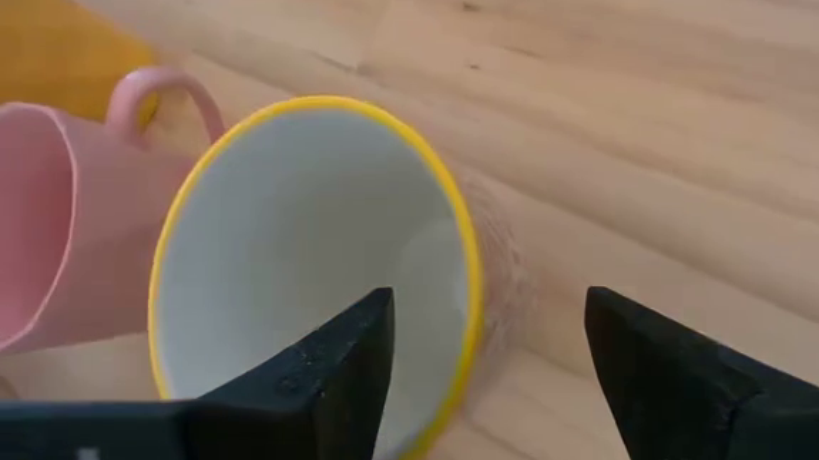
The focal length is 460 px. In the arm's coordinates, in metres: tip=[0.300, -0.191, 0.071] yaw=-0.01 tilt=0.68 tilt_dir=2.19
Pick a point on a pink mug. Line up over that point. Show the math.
Pink mug: pixel (90, 187)
Where the gripper would land: (493, 305)
Error right in the picture ≈ -0.130 m
Error up in the picture ≈ 0.038 m
Picture right, in the arm's axes = (cos(yaw), sin(yaw)) = (cos(-0.01), sin(-0.01)) = (1.000, -0.010)
Picture up, in the arm's axes = (-sin(yaw), cos(yaw)) = (0.010, 1.000)
Move = error right · picture right + error up · picture up = -0.130 · (1.000, -0.010) + 0.038 · (0.010, 1.000) = (-0.130, 0.039) m
Target = tip + move = (0.300, -0.191) + (-0.130, 0.039) = (0.170, -0.152) m
Distance to move = √((-0.130)² + 0.039²) = 0.136 m
Lined up to begin with (within 0.02 m)? 0.136 ≥ 0.02, so no
